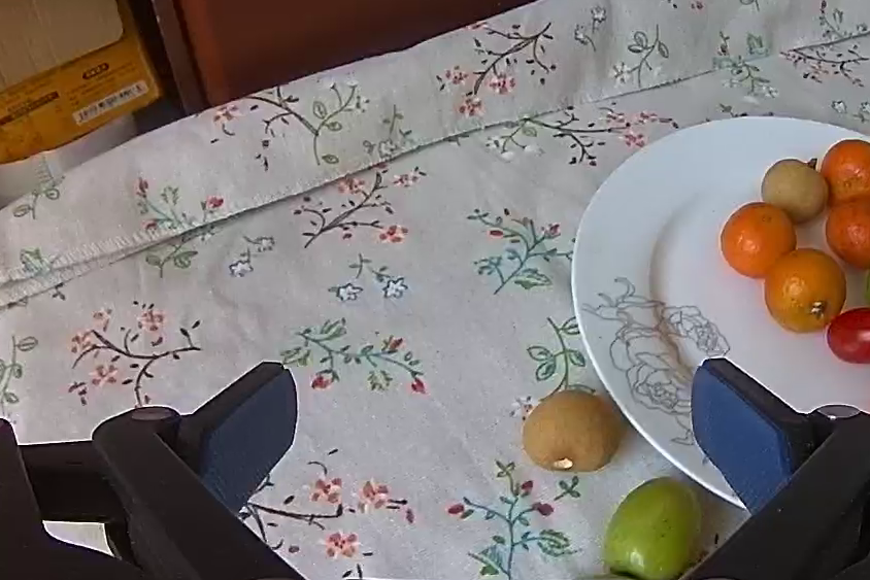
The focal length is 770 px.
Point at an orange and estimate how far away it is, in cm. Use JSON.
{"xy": [755, 237], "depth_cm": 28.2}
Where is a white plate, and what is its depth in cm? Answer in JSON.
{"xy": [658, 297], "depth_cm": 28.7}
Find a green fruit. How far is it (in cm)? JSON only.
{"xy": [651, 539], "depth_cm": 20.3}
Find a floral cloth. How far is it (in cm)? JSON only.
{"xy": [371, 227], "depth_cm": 32.4}
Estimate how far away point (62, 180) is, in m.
0.31
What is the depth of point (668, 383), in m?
0.25
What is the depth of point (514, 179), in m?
0.34
